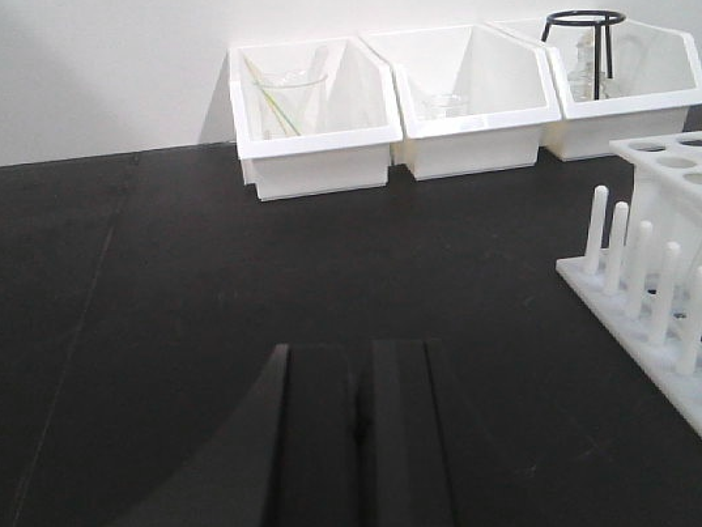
Which is closer: point 554,484, point 47,162? Answer: point 554,484
Which is closer: point 224,33, point 446,287? Answer: point 446,287
Which is closer: point 335,158, point 317,258? Answer: point 317,258
